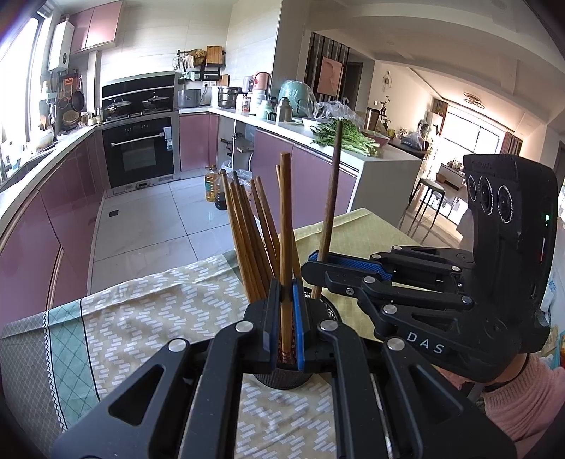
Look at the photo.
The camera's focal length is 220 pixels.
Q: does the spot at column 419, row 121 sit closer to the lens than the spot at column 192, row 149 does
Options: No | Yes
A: No
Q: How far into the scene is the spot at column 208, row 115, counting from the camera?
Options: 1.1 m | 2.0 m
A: 2.0 m
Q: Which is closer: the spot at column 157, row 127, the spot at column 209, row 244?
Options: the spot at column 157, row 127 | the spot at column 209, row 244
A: the spot at column 209, row 244
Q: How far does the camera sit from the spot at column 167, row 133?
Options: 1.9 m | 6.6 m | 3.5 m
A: 1.9 m
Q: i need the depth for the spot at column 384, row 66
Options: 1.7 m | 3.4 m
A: 3.4 m
